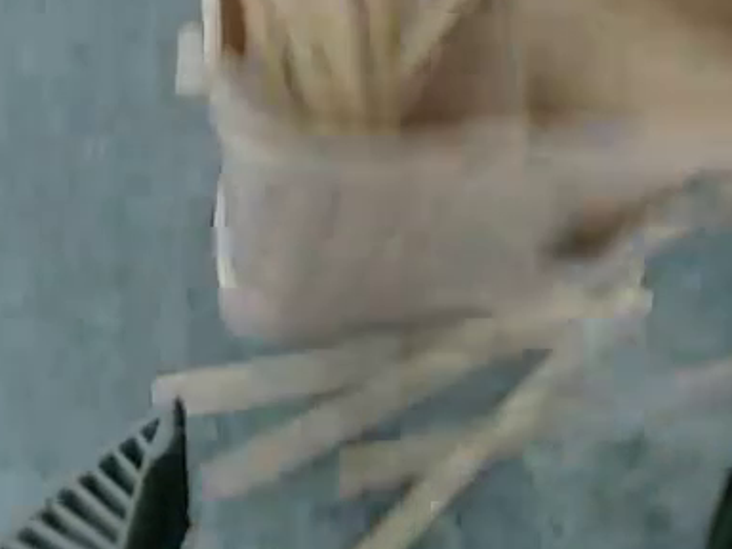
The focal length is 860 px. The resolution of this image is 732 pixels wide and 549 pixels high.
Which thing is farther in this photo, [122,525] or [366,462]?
[366,462]

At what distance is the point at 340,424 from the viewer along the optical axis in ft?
1.025

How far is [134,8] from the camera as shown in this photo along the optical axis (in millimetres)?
361

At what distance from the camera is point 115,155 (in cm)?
33.6

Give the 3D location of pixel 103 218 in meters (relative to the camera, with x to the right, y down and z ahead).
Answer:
(-0.101, -0.022, 0.327)

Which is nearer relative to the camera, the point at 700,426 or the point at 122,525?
the point at 122,525

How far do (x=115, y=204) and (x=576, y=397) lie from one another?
190mm

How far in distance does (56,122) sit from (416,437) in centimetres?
18.7

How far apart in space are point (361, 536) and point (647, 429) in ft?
0.370

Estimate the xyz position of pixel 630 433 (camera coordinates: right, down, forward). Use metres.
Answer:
(0.096, 0.059, 0.325)

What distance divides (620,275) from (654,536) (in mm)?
97

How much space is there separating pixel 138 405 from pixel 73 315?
0.043 meters

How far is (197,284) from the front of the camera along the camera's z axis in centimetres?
32.3

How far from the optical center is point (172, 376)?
31.0 cm

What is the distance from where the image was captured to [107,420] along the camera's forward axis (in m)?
0.302

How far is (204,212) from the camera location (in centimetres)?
33.3

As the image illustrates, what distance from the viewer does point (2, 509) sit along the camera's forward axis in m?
0.287

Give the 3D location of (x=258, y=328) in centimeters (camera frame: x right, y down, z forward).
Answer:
(-4.0, 2.0, 32.0)

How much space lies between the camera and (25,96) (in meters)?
0.340

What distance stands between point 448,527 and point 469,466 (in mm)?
23
